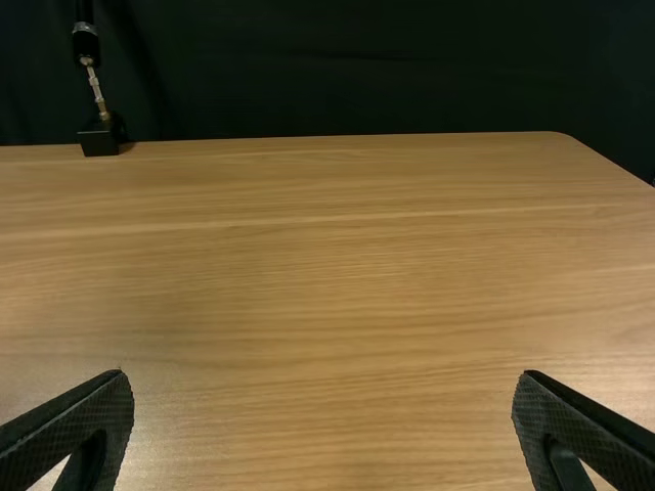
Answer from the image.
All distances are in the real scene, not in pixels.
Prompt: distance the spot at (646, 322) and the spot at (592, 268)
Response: Roughly 0.066 m.

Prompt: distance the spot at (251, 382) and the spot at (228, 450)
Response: Roughly 0.046 m.

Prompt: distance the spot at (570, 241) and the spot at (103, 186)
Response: Roughly 0.518 m.

